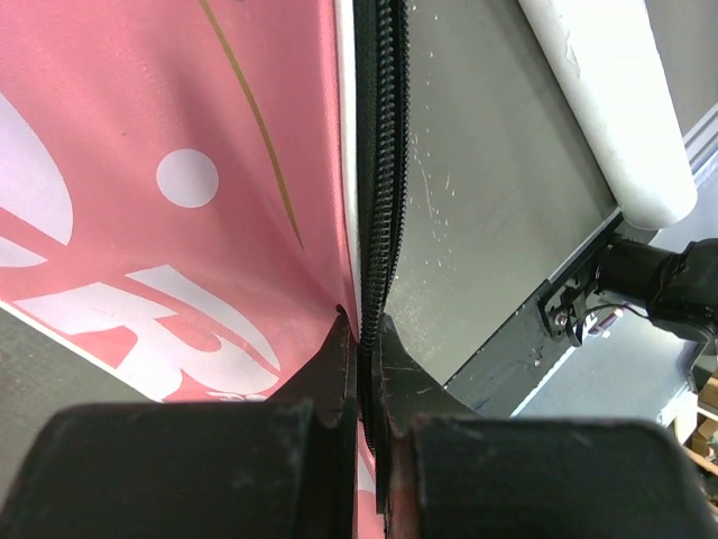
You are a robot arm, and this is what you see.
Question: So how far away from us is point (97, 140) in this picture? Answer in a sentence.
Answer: From where the picture was taken, point (97, 140) is about 191 mm away.

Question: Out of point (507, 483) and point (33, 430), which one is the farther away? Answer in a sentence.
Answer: Comparing point (33, 430) and point (507, 483), the more distant object is point (33, 430).

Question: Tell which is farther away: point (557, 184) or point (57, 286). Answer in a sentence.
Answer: Measured from the camera, the farther of point (557, 184) and point (57, 286) is point (557, 184).

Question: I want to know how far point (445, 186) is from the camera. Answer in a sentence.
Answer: The estimated depth of point (445, 186) from the camera is 320 mm.

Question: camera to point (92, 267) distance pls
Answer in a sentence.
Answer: Point (92, 267) lies at roughly 207 mm from the camera.

